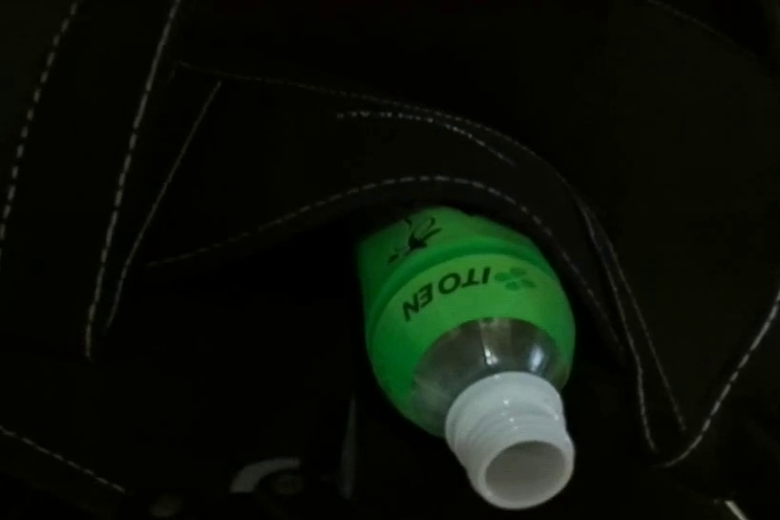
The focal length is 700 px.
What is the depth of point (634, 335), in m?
0.272
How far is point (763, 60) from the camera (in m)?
0.286
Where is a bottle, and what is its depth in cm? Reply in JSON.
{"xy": [466, 306], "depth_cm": 19.0}
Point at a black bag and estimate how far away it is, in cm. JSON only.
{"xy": [75, 356], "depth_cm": 19.4}
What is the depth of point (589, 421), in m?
0.231
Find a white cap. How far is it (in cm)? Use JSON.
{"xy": [508, 440], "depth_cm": 16.4}
